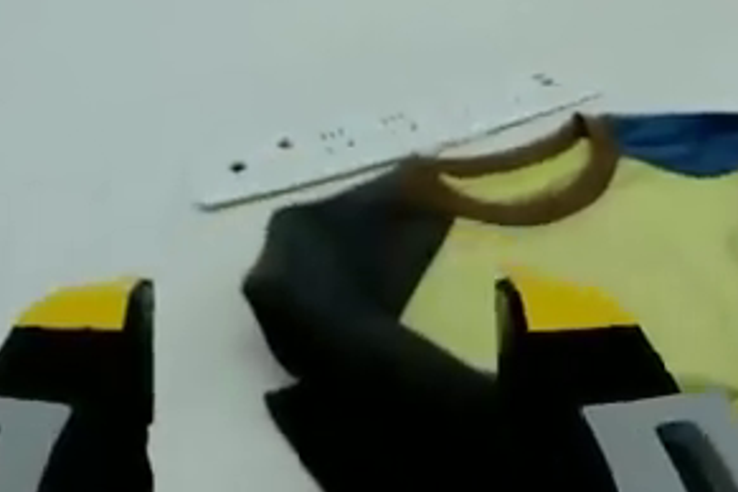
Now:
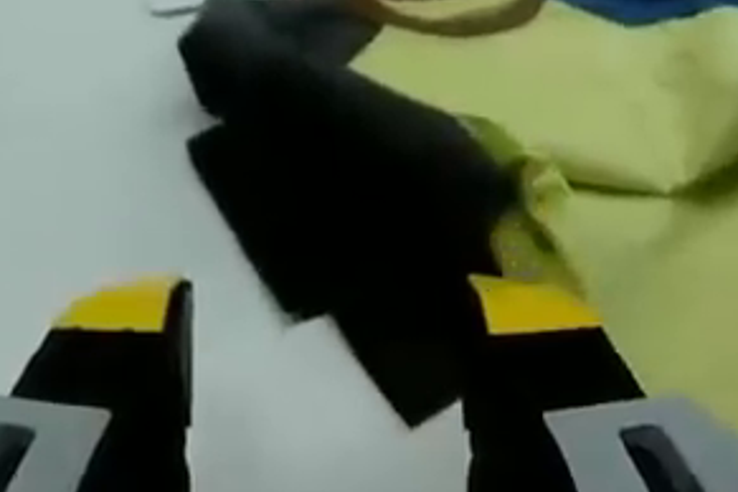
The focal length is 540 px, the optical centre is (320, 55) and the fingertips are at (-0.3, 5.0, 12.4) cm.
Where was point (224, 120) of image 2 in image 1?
[302, 380]
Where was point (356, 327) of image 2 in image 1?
out of view
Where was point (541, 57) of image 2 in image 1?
[619, 240]
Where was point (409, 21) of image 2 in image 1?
[480, 209]
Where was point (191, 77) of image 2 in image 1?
[260, 325]
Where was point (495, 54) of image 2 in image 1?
[573, 243]
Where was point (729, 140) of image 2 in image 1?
out of view
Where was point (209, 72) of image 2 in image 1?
[286, 331]
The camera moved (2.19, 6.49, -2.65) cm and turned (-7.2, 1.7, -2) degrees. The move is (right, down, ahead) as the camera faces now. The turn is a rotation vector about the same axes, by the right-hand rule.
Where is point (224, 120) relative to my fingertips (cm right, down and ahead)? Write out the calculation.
Same point in image 1: (302, 380)
Lens distortion: too large to triangulate
Depth: about 20.1 cm
Right of the camera: about -3.7 cm
Down from the camera: about 2.5 cm
Offset = (right, down, depth) - fingertips = (-3.7, 2.5, 20.1) - (-0.3, 5.0, 12.4) = (-3.4, -2.5, 7.7) cm
Would the fingertips close on that exact spot? no
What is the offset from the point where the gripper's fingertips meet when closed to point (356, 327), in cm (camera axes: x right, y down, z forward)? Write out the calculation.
Same point in image 1: out of view, so can't triangulate
Depth: about 14.3 cm
Right of the camera: about 1.1 cm
Down from the camera: about 7.9 cm
Offset = (right, down, depth) - fingertips = (1.1, 7.9, 14.3) - (-0.3, 5.0, 12.4) = (1.4, 2.9, 1.9) cm
Would the fingertips close on that exact spot? no
